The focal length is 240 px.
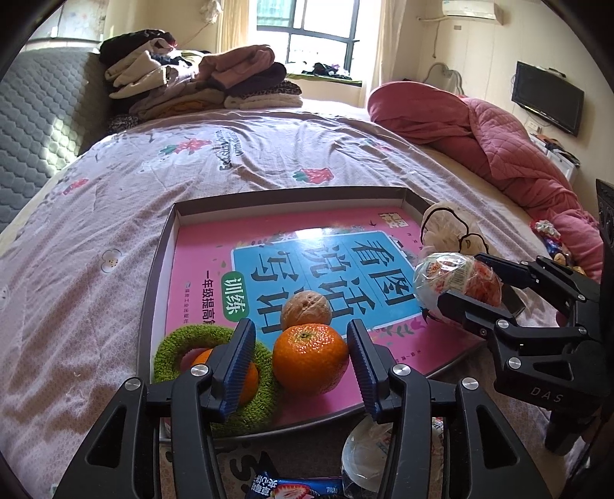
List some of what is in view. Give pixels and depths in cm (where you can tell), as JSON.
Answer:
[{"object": "pink quilt", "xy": [480, 142], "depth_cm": 51.9}, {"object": "orange", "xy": [310, 359], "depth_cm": 10.1}, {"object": "bed", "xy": [96, 215]}, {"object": "shallow tray", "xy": [161, 269], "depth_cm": 17.1}, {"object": "walnut", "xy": [306, 310], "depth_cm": 14.3}, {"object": "green fuzzy ring", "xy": [180, 346]}]

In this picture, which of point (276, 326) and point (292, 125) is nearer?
point (276, 326)

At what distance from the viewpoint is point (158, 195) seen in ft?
0.90

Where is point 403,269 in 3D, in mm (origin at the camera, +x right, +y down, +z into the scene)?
(97, 6, 217)

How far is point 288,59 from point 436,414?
3.62 meters

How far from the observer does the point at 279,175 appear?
0.35 m

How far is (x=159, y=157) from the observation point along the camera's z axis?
38.0 cm

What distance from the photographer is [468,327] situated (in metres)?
0.11

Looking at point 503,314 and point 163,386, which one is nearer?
point 163,386

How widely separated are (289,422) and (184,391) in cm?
7.7

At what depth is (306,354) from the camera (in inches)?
4.03

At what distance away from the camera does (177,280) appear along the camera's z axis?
18.5 centimetres

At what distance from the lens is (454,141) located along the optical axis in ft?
1.98

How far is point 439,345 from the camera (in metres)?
0.15

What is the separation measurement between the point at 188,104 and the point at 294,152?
0.84 metres

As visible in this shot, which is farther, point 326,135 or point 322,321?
point 326,135

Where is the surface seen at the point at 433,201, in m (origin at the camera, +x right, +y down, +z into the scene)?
(0.215, -0.102, 0.340)

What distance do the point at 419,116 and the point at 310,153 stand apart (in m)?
0.52
